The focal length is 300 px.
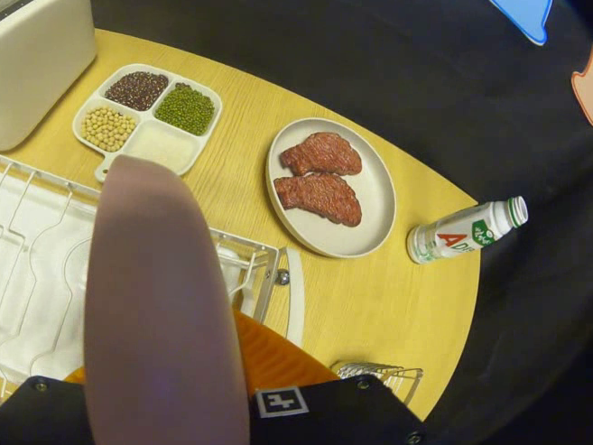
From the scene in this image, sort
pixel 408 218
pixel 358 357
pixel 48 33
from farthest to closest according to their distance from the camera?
pixel 408 218, pixel 358 357, pixel 48 33

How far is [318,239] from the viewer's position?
0.36 metres

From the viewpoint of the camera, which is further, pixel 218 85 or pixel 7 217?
pixel 218 85

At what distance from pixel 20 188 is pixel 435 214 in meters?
0.63

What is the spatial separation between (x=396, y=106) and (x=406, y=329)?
1.373 feet

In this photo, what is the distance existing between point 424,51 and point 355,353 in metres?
0.50

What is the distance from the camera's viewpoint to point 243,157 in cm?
35.3

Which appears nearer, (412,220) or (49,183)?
(49,183)

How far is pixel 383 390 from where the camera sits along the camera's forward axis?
0.247 ft

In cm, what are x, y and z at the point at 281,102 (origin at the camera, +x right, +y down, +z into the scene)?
(-1.4, -20.9, 42.1)

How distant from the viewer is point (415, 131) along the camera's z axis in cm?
52.7

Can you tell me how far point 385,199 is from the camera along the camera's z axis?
41.5 cm

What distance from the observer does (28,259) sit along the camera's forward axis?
0.20 m

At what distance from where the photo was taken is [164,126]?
302mm

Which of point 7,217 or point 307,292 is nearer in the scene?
point 7,217

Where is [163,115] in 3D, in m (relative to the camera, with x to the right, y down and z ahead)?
(-0.153, -0.149, 0.306)

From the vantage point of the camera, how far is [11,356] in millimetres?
154

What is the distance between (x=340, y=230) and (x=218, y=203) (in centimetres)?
15.9

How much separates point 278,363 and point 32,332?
0.25 meters

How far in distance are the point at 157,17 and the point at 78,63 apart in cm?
18.9

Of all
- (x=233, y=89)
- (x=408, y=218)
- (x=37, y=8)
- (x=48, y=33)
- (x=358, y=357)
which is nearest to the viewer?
(x=37, y=8)

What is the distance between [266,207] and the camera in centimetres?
34.5

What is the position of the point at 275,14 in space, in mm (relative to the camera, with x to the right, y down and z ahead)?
(-1, -349, 339)
